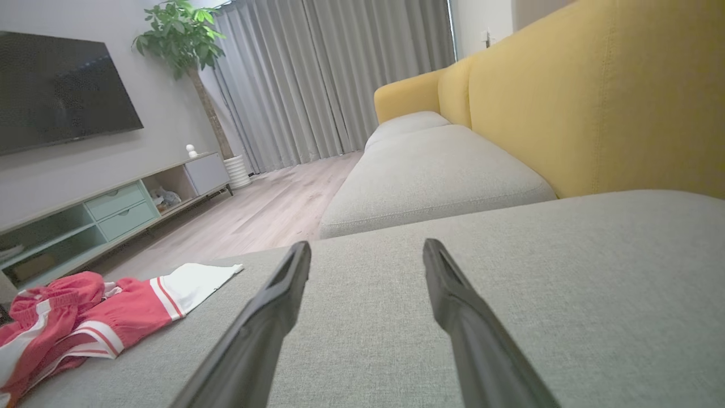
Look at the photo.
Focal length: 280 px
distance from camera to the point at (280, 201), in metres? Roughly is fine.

around 2.35 m

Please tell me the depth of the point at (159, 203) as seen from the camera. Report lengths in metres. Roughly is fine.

around 2.37 m

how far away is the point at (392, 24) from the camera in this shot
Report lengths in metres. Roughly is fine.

around 3.13 m

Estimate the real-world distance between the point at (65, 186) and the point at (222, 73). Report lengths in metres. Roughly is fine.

around 2.42 m

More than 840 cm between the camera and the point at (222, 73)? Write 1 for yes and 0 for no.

0

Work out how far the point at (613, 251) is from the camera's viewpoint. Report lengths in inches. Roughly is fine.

around 11 in

